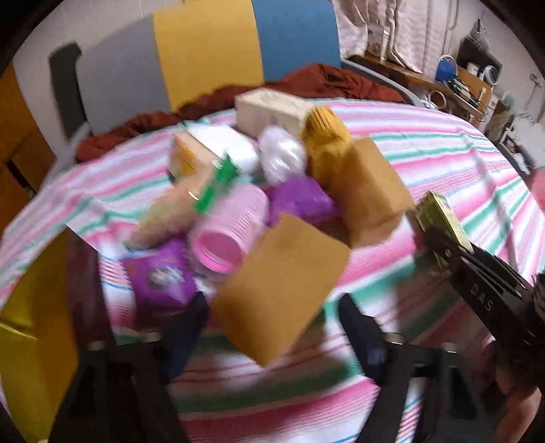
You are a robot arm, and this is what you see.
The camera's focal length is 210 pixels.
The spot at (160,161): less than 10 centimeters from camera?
No.
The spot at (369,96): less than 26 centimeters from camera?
No.
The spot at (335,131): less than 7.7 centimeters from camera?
No.
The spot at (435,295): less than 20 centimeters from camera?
Yes.
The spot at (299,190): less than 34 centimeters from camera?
Yes.
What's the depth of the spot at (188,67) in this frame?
53.1 centimeters.
